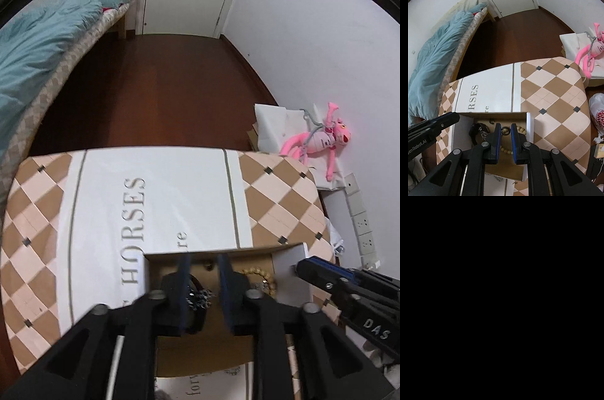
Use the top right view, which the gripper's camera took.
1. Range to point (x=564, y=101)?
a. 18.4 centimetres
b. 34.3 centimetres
a.
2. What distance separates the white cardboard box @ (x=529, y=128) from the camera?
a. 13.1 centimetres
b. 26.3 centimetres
a.
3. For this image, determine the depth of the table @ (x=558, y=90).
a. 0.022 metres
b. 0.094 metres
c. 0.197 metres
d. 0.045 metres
c.
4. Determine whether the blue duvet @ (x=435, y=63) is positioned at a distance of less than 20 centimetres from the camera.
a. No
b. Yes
a.
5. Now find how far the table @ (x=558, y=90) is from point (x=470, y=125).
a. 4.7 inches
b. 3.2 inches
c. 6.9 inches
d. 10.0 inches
d.
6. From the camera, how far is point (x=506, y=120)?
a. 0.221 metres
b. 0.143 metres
a.
